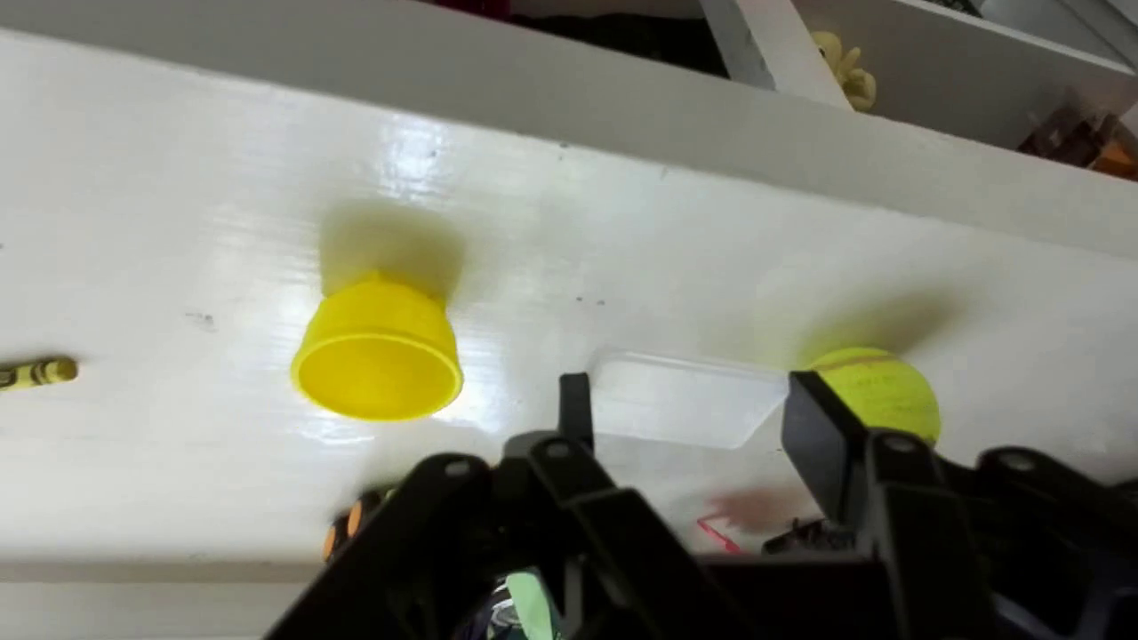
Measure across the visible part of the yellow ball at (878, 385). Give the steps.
Physical size ~ 5.4 cm
Edge pixels: (842, 349), (935, 442)
Size in pixels = sqrt((935 - 842)**2 + (442 - 349)**2) = 132 px
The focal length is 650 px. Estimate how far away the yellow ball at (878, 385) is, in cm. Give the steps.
Distance = focal length * physical size / size in pixels = 650 * 5.4 / 132 = 26.6 cm
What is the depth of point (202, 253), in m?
0.22
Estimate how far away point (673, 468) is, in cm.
40.2
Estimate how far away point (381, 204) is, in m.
0.21
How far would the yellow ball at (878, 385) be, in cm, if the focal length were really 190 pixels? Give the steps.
Distance = focal length * physical size / size in pixels = 190 * 5.4 / 132 = 7.8 cm
